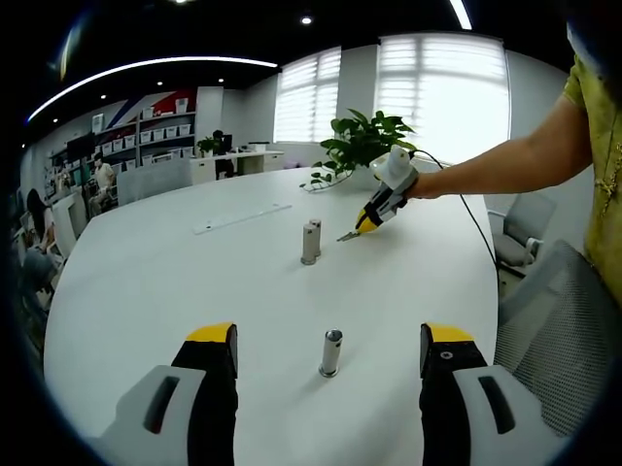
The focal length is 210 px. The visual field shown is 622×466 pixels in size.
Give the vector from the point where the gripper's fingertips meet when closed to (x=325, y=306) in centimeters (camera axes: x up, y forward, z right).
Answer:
(-3.1, 13.7, -0.5)

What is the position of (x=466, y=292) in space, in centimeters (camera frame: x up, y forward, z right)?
(-9.5, 27.7, 23.7)

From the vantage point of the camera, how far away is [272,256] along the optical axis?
34.9 cm

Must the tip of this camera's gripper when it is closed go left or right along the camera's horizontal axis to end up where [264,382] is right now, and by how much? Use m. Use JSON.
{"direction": "left", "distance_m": 0.061}

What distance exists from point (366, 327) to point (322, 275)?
11.6 cm

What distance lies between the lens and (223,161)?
3381 mm

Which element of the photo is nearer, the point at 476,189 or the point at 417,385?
the point at 417,385

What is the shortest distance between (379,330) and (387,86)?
2.829 meters

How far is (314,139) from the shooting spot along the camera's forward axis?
3179 mm

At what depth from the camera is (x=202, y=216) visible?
49.9 centimetres

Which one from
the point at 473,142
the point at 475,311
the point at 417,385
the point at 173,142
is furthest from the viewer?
the point at 173,142

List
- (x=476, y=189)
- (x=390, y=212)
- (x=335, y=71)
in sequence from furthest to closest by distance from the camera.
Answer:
1. (x=335, y=71)
2. (x=390, y=212)
3. (x=476, y=189)

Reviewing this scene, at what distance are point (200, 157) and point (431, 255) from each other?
3.471m

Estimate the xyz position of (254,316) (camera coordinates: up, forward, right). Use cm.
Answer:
(-9.7, 22.6, -8.8)

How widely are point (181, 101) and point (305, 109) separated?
9.889 ft

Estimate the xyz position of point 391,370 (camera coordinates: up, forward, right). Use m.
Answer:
(-0.136, 0.169, 0.066)

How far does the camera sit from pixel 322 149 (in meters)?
3.051

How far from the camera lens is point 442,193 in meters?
0.345

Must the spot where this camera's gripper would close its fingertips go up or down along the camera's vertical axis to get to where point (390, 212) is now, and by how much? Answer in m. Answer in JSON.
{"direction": "up", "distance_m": 0.107}

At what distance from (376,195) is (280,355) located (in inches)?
14.44

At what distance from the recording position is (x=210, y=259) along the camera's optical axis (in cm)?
31.9

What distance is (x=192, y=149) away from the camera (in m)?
3.671

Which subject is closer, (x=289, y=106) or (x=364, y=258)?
(x=364, y=258)

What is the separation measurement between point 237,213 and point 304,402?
495 millimetres

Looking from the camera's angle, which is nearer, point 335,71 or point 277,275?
point 277,275

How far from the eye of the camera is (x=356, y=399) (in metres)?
0.141

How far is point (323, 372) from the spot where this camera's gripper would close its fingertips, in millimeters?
88
